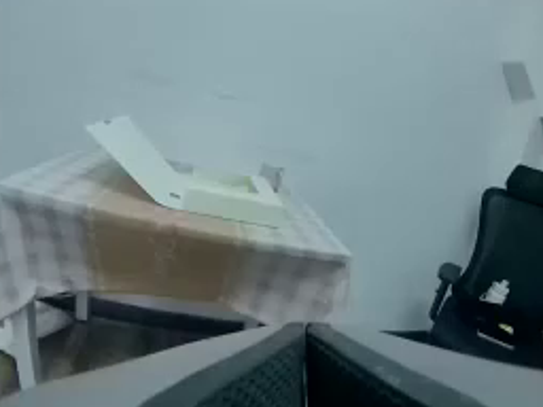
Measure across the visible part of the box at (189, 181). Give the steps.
Actual size ≈ 48.4 cm
Edges: (90, 135), (278, 223)
Size in pixels = sqrt((278 - 90)^2 + (223 - 135)^2) = 208 px
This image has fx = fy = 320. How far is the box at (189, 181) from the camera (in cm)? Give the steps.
Distance from the camera = focal length * actual size / size in pixels = 320 * 48.4 / 208 = 74.5 cm
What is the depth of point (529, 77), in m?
1.37
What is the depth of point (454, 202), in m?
1.55
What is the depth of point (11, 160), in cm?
102.3
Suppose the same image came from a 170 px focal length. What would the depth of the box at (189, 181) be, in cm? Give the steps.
Distance from the camera = focal length * actual size / size in pixels = 170 * 48.4 / 208 = 39.6 cm
